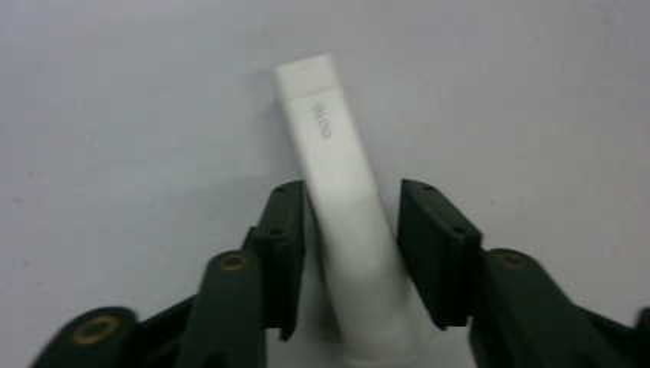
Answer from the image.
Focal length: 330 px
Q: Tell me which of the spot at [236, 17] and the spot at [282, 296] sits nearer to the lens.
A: The spot at [282, 296].
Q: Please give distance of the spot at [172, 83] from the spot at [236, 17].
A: Approx. 1.4 inches.
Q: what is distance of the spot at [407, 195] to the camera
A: Approx. 3.4 inches.
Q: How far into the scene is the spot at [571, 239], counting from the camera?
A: Approx. 4.8 inches.
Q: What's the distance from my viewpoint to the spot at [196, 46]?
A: Approx. 4.8 inches.
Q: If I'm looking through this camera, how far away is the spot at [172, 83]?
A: Approx. 4.7 inches.
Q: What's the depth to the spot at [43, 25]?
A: Approx. 4.7 inches.
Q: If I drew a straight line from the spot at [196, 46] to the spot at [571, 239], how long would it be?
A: Approx. 6.2 inches.
